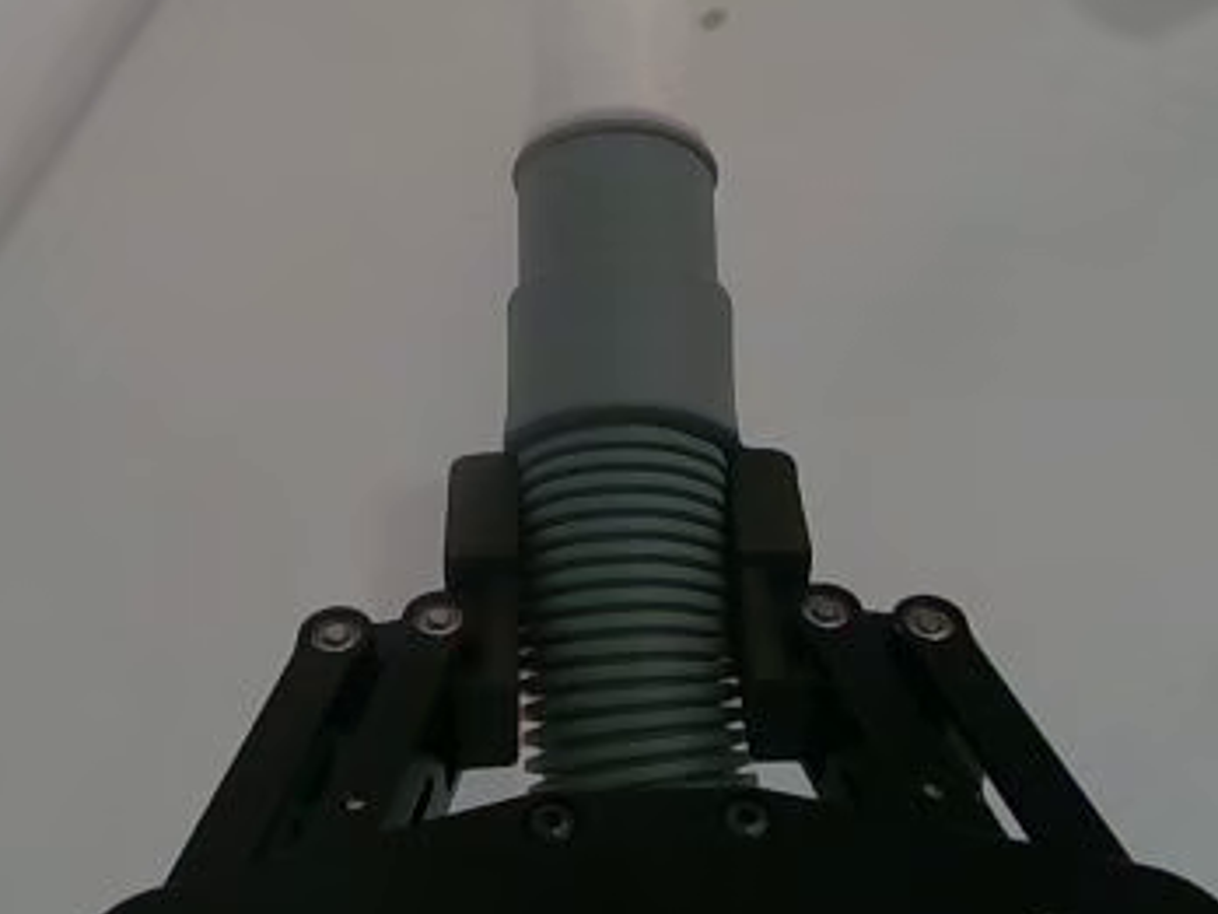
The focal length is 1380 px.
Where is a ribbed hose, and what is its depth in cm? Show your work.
Position in the image: (624, 502)
Edges: (523, 612), (726, 600)
Size in the image = √((726 - 523)² + (612 - 600)²) = 203 px
Physical size ≈ 2.4 cm
Distance from the camera = focal length · physical size / size in the image = 1380 · 2.4 / 203 = 16.3 cm
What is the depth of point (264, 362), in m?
0.304
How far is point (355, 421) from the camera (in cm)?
29.4
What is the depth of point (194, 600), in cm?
27.8
